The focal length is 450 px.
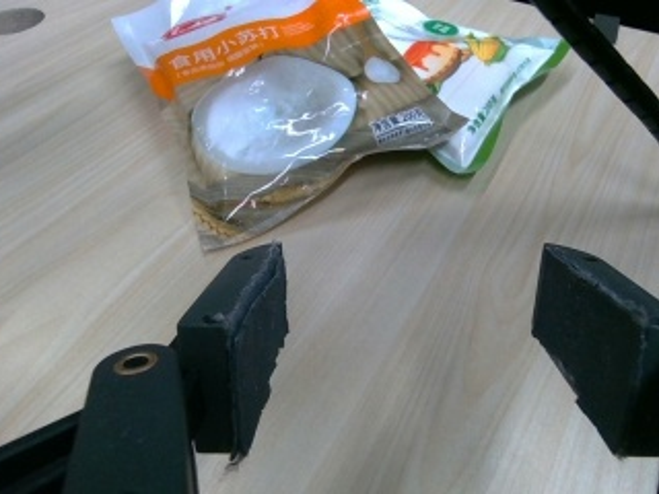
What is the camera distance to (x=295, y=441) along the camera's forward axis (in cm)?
16.7

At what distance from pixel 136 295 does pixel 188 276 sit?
2.3 cm

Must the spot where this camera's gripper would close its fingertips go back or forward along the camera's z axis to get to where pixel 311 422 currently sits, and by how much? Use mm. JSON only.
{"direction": "forward", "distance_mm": 58}

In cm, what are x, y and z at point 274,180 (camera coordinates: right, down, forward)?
(-2.7, -3.4, 23.3)

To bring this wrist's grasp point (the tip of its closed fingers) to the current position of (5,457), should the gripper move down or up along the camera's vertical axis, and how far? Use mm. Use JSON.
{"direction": "down", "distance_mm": 20}

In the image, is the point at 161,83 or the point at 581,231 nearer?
the point at 581,231

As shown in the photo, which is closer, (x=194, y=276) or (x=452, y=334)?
(x=452, y=334)

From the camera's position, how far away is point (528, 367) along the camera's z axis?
175mm

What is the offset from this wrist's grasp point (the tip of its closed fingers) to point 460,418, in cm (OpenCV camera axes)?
(2.9, 5.8, 5.4)

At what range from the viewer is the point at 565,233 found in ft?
0.707

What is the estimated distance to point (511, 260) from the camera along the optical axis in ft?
0.683

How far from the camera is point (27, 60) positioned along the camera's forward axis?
0.351m

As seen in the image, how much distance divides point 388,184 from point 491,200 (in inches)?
2.22

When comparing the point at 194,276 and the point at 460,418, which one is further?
the point at 194,276

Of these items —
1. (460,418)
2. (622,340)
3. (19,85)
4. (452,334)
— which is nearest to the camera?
(622,340)

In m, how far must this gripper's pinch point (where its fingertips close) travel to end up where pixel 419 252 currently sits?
0.106

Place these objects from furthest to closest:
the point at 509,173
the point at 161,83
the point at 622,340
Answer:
the point at 161,83
the point at 509,173
the point at 622,340

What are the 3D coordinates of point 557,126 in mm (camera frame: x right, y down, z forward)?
(143, -76, 268)

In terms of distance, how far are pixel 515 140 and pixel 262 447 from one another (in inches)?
8.55

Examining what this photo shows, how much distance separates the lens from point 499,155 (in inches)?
10.01

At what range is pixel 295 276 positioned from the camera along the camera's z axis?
212 millimetres

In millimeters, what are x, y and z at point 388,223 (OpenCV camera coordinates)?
(31, -12, 228)

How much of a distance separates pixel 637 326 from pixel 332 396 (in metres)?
0.128

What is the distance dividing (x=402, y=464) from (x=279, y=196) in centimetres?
13.8

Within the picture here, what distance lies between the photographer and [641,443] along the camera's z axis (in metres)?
0.069

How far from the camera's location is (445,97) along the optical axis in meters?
0.255
